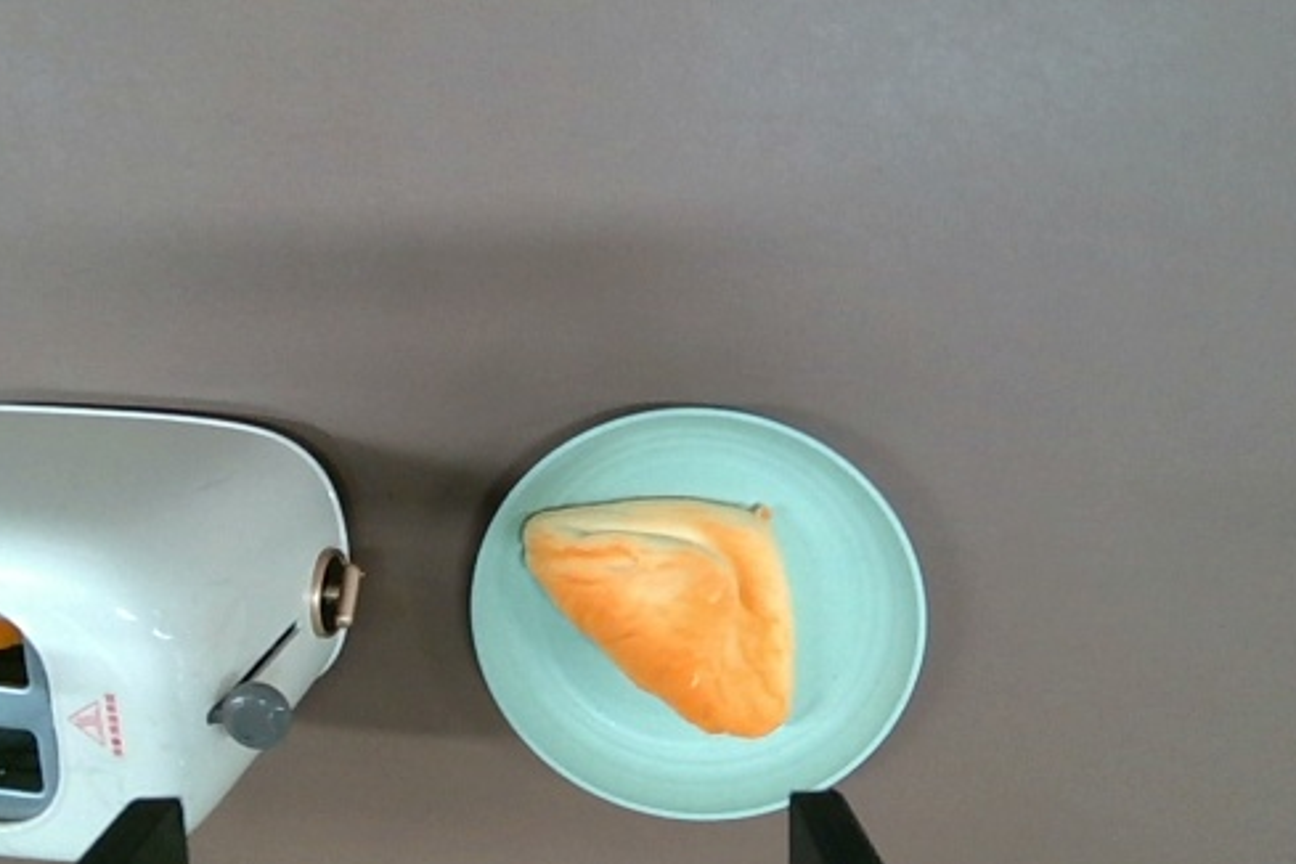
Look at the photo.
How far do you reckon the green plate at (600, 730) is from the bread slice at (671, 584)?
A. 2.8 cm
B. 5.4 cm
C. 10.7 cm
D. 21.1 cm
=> C.
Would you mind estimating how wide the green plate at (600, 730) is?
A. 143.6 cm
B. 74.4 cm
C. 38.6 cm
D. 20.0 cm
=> D.
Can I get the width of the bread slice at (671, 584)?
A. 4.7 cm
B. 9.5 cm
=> B.
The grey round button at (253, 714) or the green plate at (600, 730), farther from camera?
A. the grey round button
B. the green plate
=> B.
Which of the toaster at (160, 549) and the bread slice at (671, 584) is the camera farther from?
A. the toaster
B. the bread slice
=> B.
